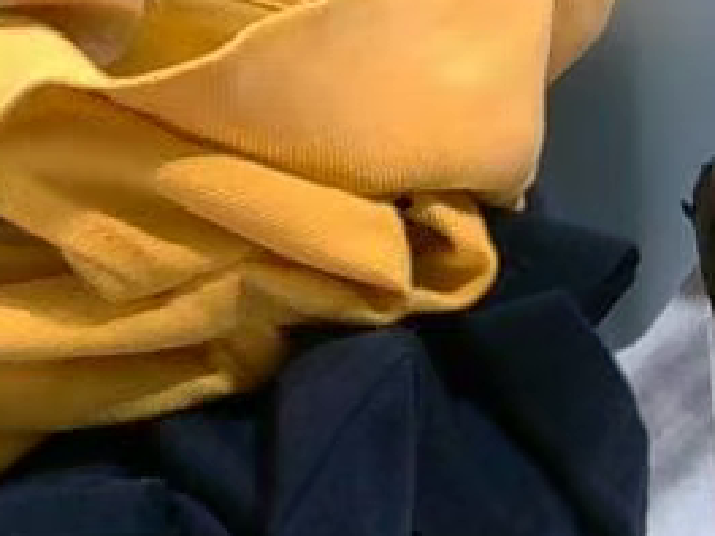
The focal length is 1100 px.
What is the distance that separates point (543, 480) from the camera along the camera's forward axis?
0.792 feet

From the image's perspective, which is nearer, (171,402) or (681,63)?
(171,402)

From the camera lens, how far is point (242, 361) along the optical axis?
21.8 centimetres

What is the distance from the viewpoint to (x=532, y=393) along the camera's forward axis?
235 mm

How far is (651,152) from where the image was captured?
35.4 centimetres

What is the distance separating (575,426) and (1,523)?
11.7cm

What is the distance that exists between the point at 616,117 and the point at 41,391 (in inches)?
8.43

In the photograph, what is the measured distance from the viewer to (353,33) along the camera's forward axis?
217 mm

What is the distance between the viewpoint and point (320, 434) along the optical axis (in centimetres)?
19.7

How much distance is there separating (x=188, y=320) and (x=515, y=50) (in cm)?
10.3

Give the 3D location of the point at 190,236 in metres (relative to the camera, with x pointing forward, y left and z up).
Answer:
(0.209, 0.032, 0.006)

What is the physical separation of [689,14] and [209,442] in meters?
0.201

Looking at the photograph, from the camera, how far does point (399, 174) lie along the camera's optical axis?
0.225m

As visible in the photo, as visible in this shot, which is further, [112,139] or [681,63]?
[681,63]

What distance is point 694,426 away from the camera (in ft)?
3.221

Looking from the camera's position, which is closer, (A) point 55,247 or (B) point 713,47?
(A) point 55,247

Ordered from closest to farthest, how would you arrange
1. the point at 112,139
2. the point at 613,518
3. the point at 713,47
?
1. the point at 112,139
2. the point at 613,518
3. the point at 713,47

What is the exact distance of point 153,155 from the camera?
0.203 metres

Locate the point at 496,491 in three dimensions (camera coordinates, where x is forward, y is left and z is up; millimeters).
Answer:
(233, -28, -46)

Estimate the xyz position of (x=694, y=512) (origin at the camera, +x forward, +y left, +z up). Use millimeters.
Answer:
(930, -274, -198)

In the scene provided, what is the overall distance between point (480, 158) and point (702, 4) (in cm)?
11.9

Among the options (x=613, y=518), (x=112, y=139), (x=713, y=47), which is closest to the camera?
(x=112, y=139)

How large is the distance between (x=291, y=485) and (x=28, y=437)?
0.057 meters
